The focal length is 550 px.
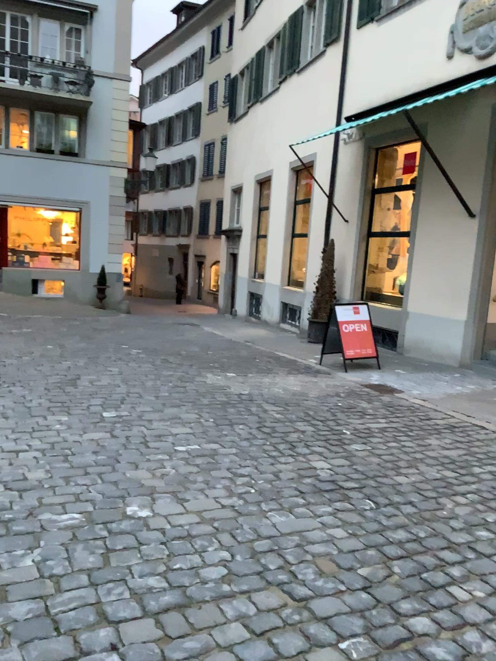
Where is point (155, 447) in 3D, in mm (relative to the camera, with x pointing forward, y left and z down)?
(3787, 638, 856)

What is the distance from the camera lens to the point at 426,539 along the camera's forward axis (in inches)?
109

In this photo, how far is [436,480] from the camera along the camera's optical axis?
3641 millimetres

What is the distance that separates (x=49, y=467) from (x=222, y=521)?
1145mm

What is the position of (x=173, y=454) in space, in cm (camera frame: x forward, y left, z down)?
(368, 50, 88)

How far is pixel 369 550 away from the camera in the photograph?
2596 millimetres

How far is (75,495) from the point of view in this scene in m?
2.87

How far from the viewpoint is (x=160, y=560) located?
92.1 inches

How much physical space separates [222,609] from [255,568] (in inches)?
13.3

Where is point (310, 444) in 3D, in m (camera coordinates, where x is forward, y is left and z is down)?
(4.18, -0.48, 0.93)

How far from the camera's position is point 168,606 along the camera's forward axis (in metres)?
2.03

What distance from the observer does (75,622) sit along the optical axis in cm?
189

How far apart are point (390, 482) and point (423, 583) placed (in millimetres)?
1171

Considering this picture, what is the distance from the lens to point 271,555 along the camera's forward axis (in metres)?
2.48

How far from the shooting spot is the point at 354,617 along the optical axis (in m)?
2.09
